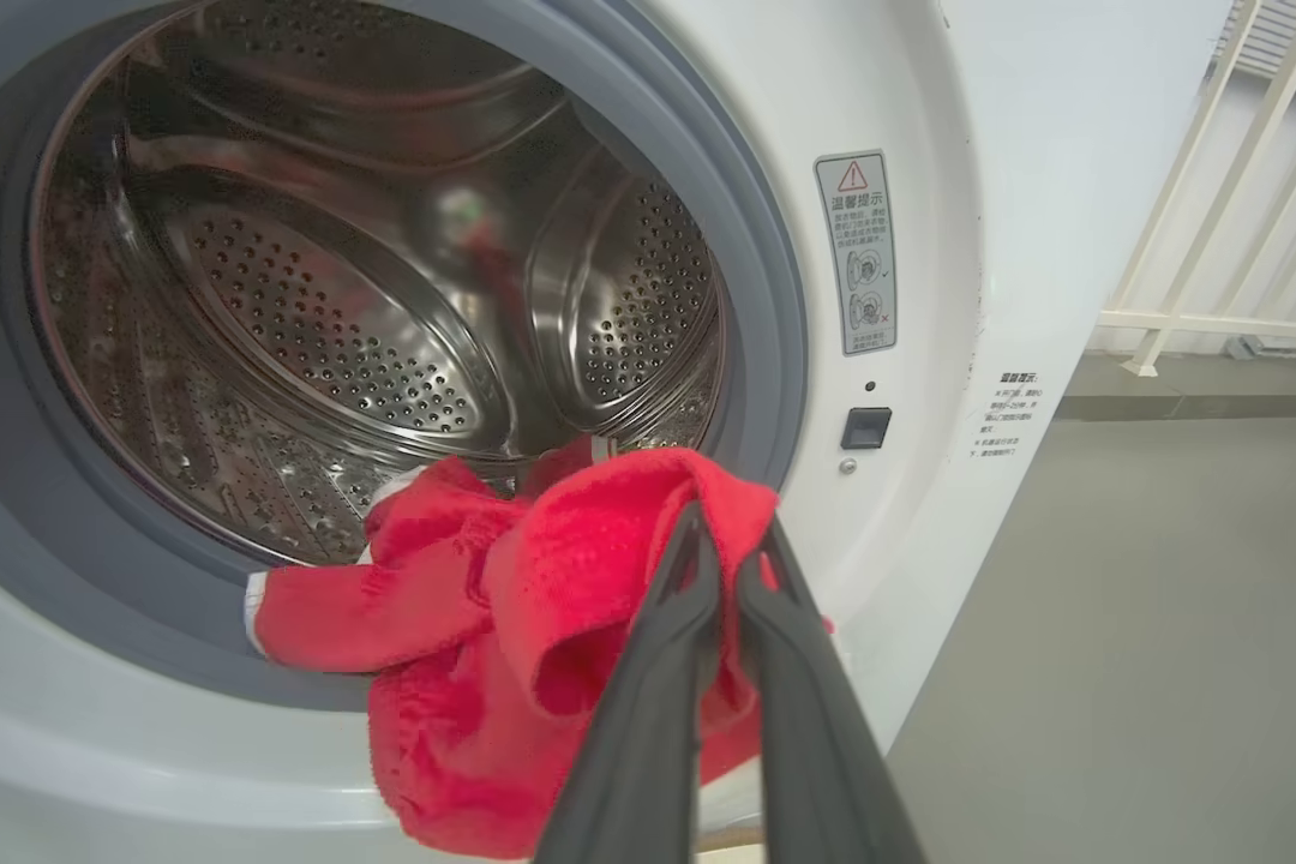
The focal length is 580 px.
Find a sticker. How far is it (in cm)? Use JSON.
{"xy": [851, 175], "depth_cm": 21.4}
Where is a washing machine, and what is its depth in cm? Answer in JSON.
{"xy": [376, 238], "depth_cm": 49.7}
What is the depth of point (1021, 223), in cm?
22.4
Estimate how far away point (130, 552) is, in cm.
25.2
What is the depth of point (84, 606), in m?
0.224
